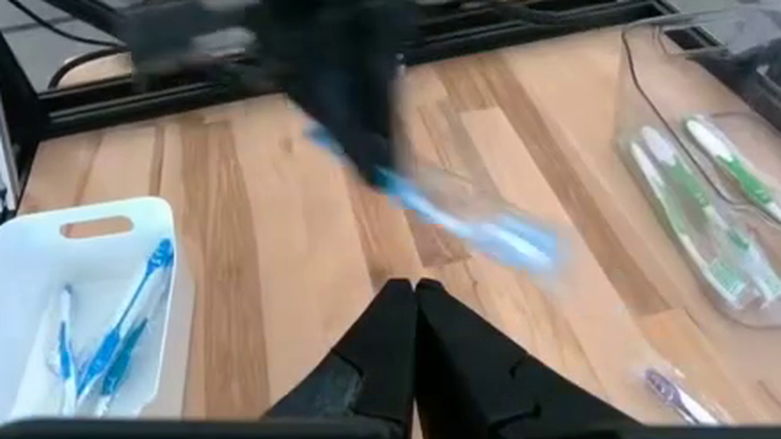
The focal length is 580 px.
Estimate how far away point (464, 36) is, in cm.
67.5
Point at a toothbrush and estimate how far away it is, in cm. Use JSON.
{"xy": [755, 262], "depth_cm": 41.7}
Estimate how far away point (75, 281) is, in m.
0.463
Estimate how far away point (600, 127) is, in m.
0.557
